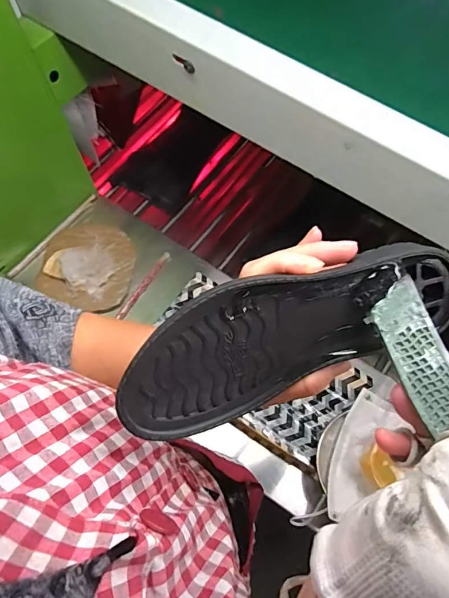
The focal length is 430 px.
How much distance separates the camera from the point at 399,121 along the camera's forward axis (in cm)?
38.5

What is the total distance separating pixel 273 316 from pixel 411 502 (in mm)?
118

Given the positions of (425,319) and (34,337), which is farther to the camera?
(34,337)

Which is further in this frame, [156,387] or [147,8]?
[147,8]

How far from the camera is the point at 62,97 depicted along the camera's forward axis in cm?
64.7

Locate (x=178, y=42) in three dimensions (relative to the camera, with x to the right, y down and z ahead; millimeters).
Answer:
(-42, -246, 443)

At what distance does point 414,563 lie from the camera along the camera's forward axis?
165 millimetres

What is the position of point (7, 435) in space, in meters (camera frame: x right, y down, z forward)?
(-0.110, 0.071, 0.227)

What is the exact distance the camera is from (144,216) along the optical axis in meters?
0.823

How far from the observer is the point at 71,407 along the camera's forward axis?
26.4cm

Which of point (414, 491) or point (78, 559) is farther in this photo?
point (78, 559)

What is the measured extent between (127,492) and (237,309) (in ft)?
0.427

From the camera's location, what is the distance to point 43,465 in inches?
9.14

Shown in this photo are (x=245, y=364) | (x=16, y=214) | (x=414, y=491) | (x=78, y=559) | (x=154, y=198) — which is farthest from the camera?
(x=154, y=198)

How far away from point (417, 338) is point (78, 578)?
0.215m

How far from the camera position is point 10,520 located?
19.6 cm

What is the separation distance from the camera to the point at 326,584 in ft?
0.622

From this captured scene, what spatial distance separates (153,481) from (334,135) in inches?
12.95

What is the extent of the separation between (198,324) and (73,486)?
0.354ft

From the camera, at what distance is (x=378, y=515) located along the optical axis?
0.590ft

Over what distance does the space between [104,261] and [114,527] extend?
54.1 cm

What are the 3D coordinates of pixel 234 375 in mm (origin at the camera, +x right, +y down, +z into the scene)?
(7, 46, 256)

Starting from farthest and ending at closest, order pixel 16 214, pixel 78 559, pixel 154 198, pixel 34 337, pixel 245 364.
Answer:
1. pixel 154 198
2. pixel 16 214
3. pixel 34 337
4. pixel 245 364
5. pixel 78 559
